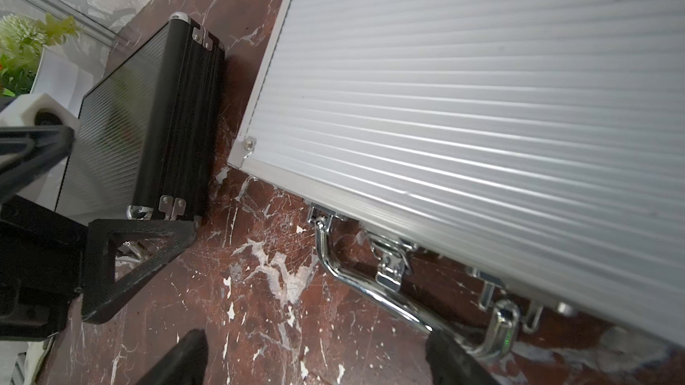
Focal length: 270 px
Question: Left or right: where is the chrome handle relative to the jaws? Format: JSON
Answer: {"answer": "right"}

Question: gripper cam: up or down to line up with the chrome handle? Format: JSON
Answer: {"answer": "down"}

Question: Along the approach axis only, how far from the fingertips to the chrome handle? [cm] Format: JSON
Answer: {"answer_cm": 1}

